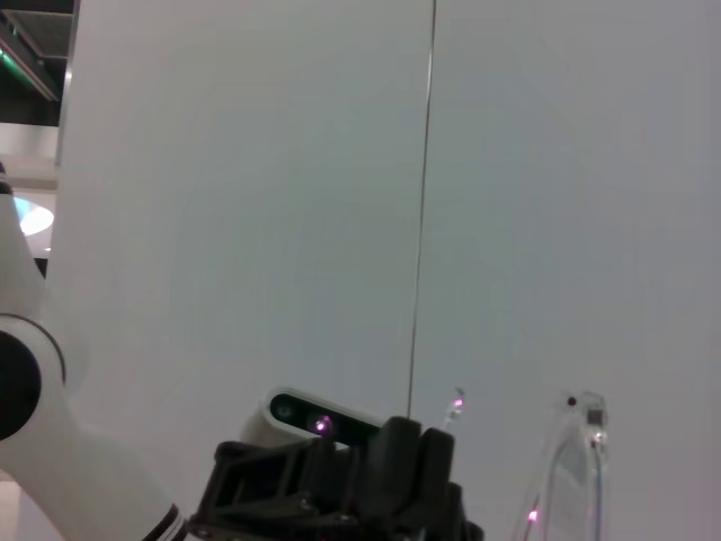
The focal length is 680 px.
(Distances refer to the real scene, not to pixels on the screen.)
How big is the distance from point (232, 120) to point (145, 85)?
10.1 centimetres

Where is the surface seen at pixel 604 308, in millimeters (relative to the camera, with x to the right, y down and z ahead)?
(246, 38, 715)

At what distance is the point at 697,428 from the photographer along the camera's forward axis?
2.315ft

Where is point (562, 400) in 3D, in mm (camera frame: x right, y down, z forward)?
(201, 133, 708)

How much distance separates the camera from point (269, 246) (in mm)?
725

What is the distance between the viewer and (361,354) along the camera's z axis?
2.344ft

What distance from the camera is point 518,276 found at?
0.718m

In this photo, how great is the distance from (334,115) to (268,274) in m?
0.185

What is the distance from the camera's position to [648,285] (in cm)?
71.6

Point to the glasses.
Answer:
(587, 450)

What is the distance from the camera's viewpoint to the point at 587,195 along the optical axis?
722 millimetres

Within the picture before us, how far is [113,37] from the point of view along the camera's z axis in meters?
0.747

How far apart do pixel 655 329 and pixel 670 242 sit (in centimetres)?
9.2

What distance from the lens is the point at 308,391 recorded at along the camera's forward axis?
71.0cm

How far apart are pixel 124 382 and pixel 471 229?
396mm
